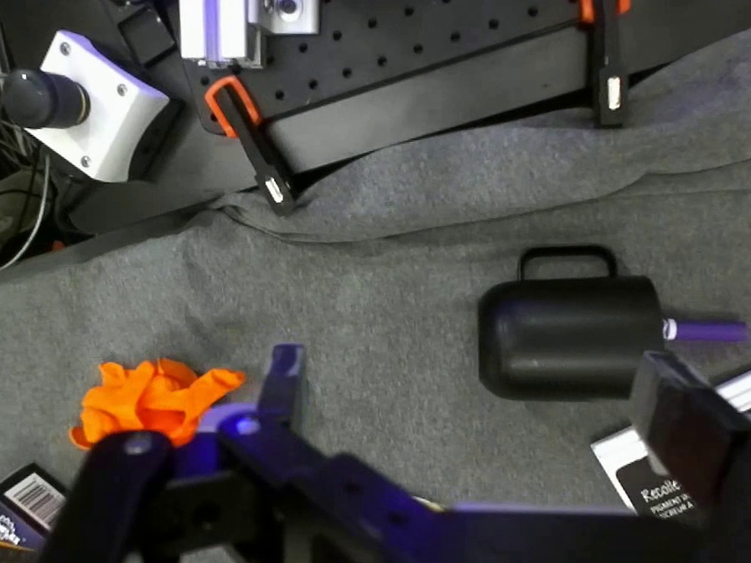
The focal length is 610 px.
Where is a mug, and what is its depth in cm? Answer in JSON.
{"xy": [567, 335], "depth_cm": 37.9}
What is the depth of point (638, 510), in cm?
46.2
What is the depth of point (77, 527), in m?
0.089
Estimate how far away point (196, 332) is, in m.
0.516
